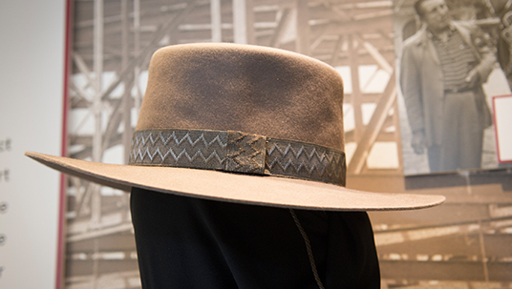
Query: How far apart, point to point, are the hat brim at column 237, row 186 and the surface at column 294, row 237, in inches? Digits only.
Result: 3.9
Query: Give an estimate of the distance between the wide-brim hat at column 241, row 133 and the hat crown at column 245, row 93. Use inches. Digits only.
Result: 1.5
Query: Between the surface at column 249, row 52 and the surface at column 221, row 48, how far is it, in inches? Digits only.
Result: 1.1
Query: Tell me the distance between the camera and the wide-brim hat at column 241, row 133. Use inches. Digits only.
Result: 16.0
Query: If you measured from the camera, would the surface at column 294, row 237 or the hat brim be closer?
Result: hat brim
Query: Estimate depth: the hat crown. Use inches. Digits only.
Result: 16.4
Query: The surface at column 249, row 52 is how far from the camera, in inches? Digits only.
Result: 16.5
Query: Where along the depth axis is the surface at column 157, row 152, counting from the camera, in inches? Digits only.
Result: 16.4
